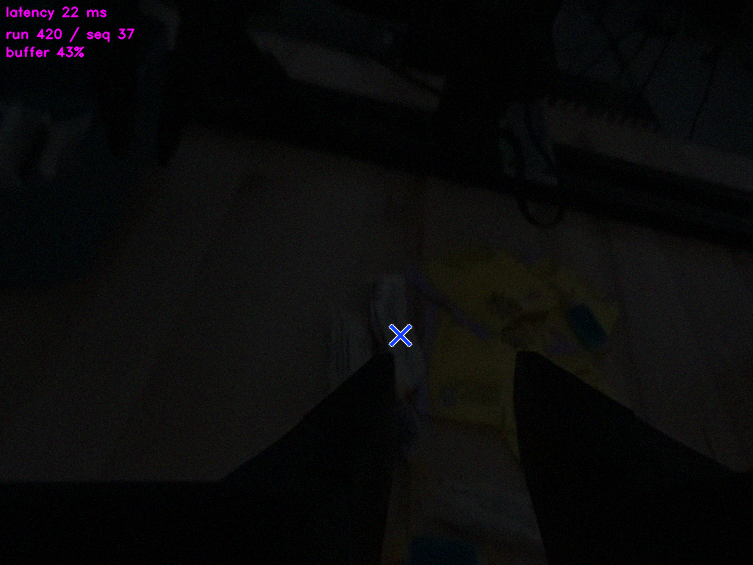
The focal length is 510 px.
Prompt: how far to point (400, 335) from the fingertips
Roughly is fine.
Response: 7 inches

